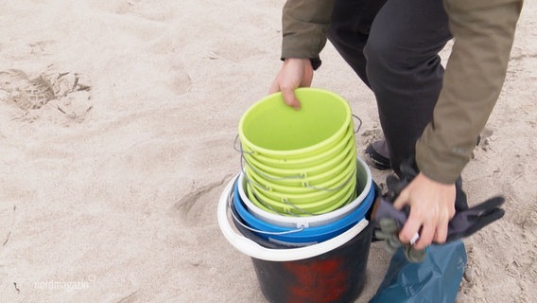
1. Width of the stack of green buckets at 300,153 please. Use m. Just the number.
0.21
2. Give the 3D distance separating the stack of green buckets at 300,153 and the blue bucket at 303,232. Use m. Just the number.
0.16
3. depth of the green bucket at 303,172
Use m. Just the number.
1.56
